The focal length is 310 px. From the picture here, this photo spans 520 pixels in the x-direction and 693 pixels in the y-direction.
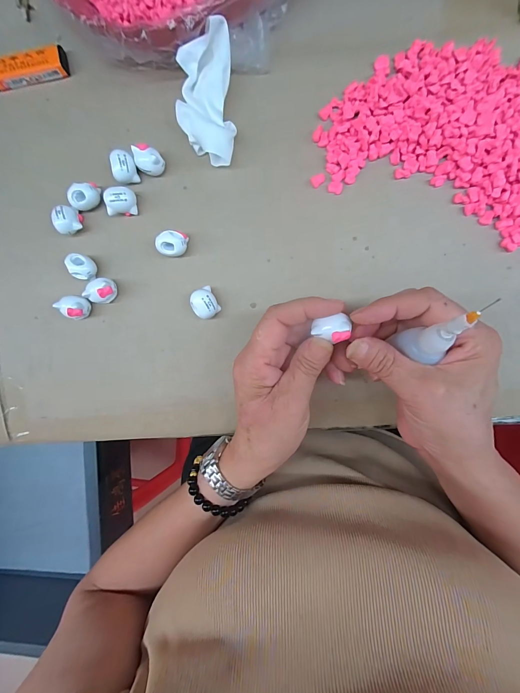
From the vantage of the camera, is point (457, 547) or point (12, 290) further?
point (12, 290)

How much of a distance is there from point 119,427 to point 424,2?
457 mm

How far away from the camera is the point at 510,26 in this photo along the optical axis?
0.248m

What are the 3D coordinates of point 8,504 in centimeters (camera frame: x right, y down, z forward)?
(-47.6, 30.0, 58.2)

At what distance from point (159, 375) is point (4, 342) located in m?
0.155

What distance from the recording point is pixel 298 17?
0.272 metres

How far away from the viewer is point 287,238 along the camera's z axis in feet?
0.878

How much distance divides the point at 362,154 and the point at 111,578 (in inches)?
16.58

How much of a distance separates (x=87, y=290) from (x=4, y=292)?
0.327 feet

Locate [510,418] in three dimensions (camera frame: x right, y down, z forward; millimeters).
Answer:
(213, 61, 261)

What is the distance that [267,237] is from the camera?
0.889 ft

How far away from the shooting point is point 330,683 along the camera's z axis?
15.7cm

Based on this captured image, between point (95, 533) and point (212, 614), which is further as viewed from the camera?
point (95, 533)

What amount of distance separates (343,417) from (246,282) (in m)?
0.150

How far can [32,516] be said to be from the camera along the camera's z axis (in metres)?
0.579

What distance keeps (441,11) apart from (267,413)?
358mm

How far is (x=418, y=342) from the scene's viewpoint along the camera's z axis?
0.613ft

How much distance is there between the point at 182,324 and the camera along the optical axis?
281mm

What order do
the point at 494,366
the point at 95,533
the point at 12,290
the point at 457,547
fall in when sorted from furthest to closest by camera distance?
the point at 95,533 → the point at 12,290 → the point at 457,547 → the point at 494,366

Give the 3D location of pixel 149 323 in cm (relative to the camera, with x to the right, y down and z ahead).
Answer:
(-10.2, -2.1, 28.4)

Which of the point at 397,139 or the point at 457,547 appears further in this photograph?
the point at 397,139

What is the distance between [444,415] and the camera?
0.575 feet

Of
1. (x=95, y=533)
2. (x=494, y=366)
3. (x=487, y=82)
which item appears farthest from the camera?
(x=95, y=533)
